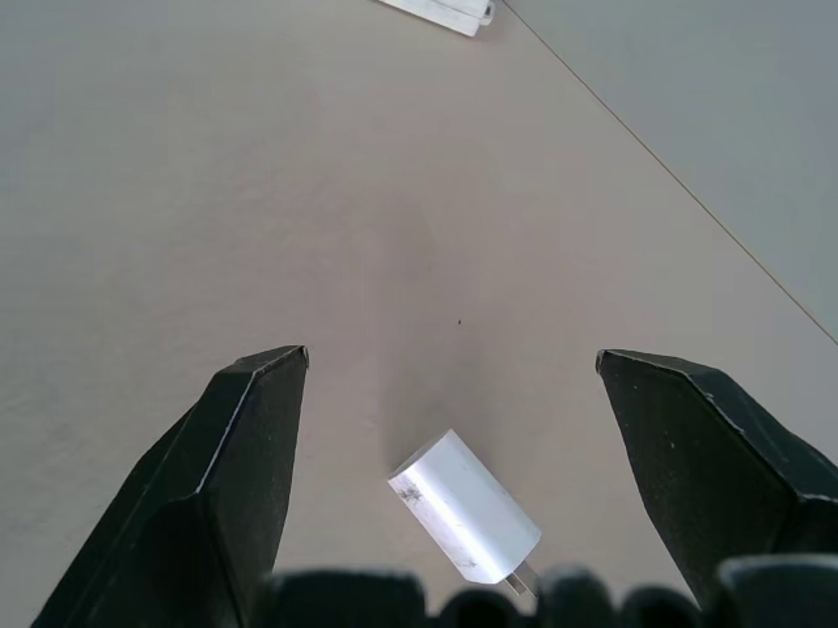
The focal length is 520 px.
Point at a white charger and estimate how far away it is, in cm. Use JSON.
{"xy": [466, 509], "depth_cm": 17.3}
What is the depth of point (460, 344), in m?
0.232
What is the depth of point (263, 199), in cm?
23.8
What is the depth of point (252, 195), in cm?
23.7
